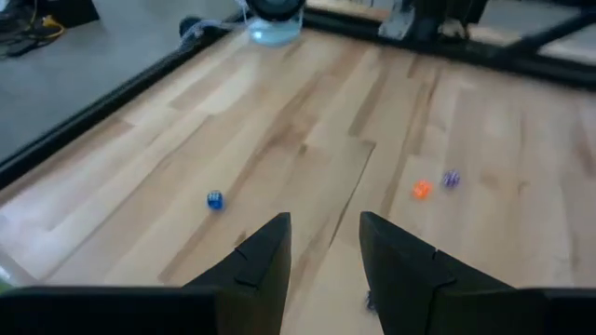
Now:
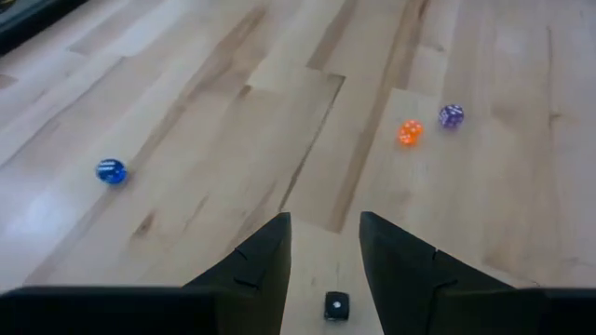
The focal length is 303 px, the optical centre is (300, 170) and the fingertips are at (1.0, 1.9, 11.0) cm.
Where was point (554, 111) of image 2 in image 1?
[523, 181]
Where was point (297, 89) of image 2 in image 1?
[341, 150]
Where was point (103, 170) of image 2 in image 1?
[212, 198]
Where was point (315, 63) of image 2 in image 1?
[353, 132]
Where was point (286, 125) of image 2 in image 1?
[334, 176]
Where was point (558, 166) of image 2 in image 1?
[523, 220]
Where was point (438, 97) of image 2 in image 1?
[441, 164]
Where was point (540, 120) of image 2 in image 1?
[512, 187]
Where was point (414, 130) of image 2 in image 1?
[425, 187]
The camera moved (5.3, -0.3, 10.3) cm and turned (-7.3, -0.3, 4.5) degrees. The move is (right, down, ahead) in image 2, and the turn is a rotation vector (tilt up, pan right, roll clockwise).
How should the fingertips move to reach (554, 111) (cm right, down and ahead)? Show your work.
In image 1: (523, 181)
Lens distortion: small
Without the rotation = (523, 181) rotated by (7.3, 0.3, -4.5) degrees = (526, 124)
Disparity in x = 526 - 554 = -28 px
Pixels from centre = 526 - 300 = 226 px
Depth = (focal length * move right - pixels from centre * move ahead) / disparity = (303 * 5.3 - 226 * 10.3) / (-28) = (1605.9 - 2327.8) / (-28) = -721.9 / (-28) = 25.8 cm
Right of the camera: about 22.0 cm
Down from the camera: about -5.1 cm
From the fingertips = (right, down, depth) - fingertips = (22.0, -5.1, 25.8) - (1.0, 1.9, 11.0) = (21.0, -7.0, 14.8) cm
Is that point where the fingertips would close? no
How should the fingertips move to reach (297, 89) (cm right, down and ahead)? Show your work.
In image 1: (341, 150)
Lens distortion: small
Without the rotation = (341, 150) rotated by (7.3, 0.3, -4.5) degrees = (340, 107)
Disparity in x = 340 - 297 = 43 px
Pixels from centre = 340 - 300 = 40 px
Depth = (focal length * move right - pixels from centre * move ahead) / disparity = (303 * 5.3 - 40 * 10.3) / 43 = (1605.9 - 412) / 43 = 1193.9 / 43 = 27.8 cm
Right of the camera = (x - centre x) * depth / focal length = (297 - 300) * 27.8 / 303 = -0.3 cm
Down from the camera = (y - centre y) * depth / focal length = (89 - 170) * 27.8 / 303 = -7.4 cm
From the fingertips = (right, down, depth) - fingertips = (-0.3, -7.4, 27.8) - (1.0, 1.9, 11.0) = (-1.3, -9.3, 16.8) cm
Is that point where the fingertips would close? no
